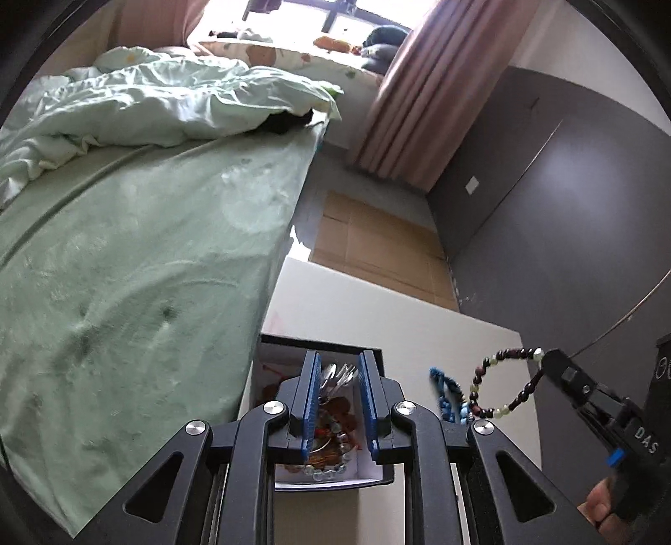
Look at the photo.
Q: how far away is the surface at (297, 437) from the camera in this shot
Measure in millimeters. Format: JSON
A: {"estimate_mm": 64}
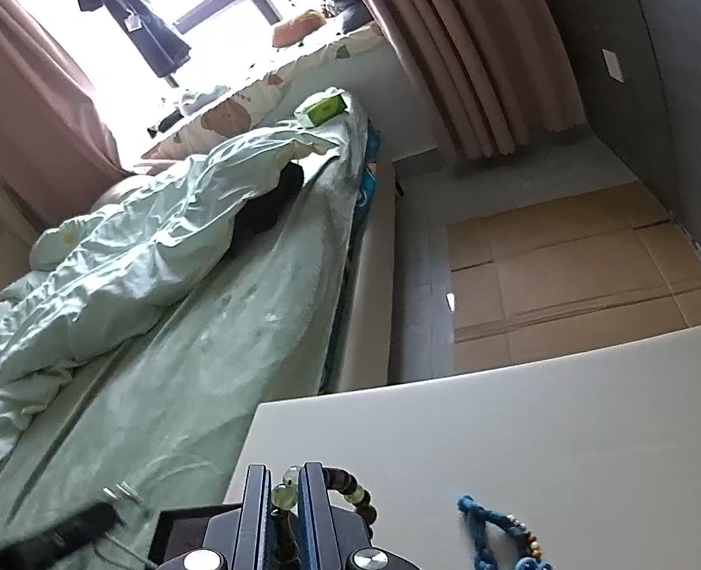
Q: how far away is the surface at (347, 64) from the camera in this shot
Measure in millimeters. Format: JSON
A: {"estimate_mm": 1445}
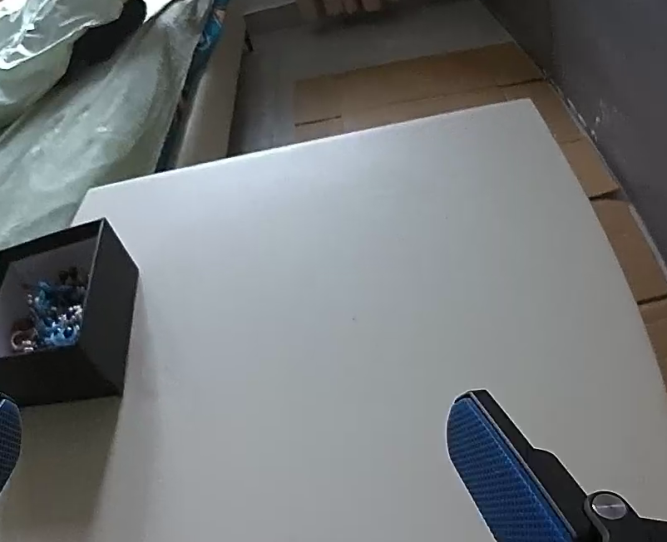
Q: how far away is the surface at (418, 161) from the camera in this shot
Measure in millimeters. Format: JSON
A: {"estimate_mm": 388}
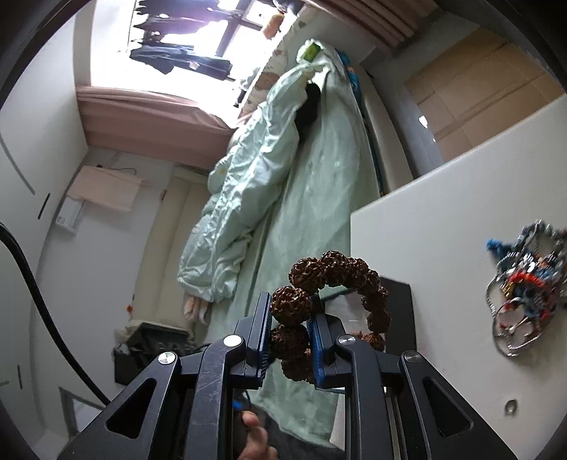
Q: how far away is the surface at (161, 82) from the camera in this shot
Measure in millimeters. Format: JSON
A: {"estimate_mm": 1417}
